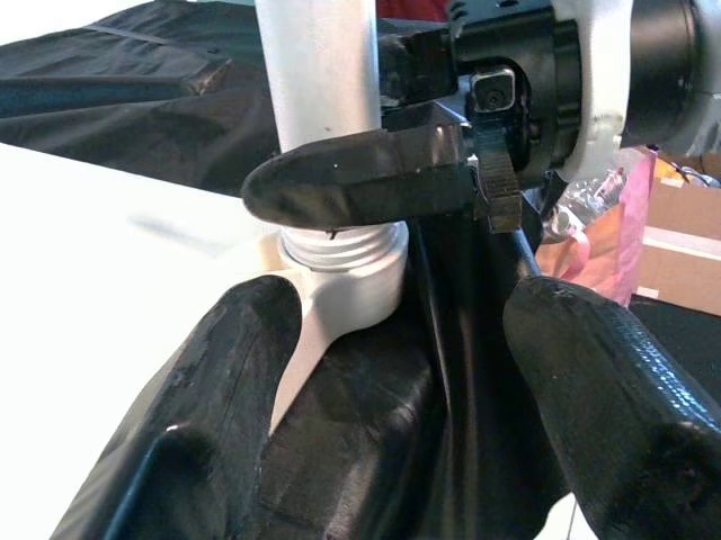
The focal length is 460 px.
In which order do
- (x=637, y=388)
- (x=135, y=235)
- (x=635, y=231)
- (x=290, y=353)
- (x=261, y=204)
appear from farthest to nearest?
1. (x=635, y=231)
2. (x=135, y=235)
3. (x=261, y=204)
4. (x=290, y=353)
5. (x=637, y=388)

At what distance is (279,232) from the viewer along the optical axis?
181mm

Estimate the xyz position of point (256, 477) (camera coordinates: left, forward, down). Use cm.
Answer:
(1.8, 7.5, 3.4)

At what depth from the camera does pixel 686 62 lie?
12.1cm

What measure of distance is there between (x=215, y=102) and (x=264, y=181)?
0.774 ft

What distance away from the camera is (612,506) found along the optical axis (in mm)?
65

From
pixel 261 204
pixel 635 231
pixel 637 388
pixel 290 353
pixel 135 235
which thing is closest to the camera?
pixel 637 388

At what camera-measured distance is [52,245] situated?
0.702 ft

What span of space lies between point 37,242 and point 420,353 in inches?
7.50

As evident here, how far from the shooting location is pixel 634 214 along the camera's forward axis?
2.571ft

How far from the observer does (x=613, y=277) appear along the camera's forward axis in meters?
0.792

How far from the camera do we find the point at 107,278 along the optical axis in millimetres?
197

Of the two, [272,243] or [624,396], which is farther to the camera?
[272,243]

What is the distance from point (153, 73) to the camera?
417 mm

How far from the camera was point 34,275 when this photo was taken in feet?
0.665

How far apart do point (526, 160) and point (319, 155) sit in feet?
0.198

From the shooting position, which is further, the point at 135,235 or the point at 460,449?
the point at 135,235

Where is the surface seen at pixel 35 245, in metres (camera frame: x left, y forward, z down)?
(0.159, 0.216, -0.011)

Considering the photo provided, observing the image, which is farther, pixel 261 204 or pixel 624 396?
pixel 261 204

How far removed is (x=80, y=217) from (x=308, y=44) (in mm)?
165

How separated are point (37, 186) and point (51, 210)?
0.029 m

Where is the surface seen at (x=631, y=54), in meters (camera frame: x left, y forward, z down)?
(-0.071, 0.121, -0.058)

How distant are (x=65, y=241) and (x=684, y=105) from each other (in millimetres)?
252
